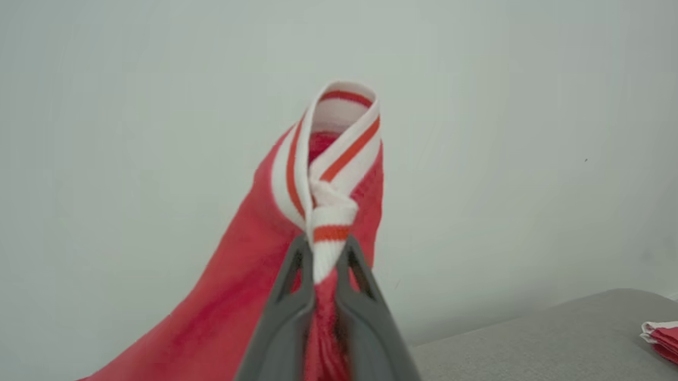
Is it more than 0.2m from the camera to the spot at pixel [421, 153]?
Yep
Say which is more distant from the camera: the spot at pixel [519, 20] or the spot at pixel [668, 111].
The spot at pixel [668, 111]
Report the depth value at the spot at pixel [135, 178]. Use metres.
Around 0.442m
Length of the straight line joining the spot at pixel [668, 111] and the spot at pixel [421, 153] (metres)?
Around 0.578m
